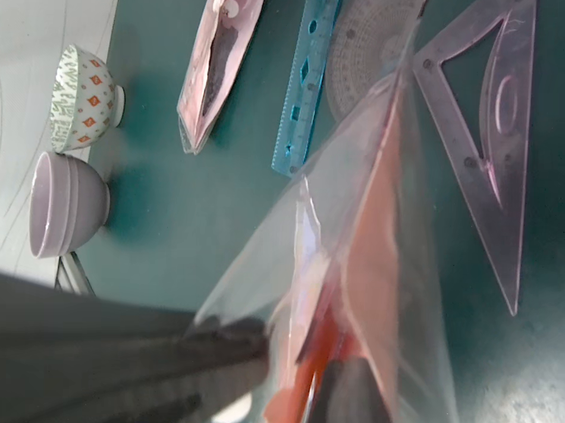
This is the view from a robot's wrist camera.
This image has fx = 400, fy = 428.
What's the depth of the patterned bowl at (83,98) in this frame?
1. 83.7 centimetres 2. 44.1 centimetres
2.
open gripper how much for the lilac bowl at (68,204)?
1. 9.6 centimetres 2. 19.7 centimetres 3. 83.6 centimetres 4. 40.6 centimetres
1.
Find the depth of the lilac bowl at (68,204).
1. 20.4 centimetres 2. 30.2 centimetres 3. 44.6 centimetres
3.
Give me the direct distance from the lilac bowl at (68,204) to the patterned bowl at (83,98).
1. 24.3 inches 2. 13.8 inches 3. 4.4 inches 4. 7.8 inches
3.
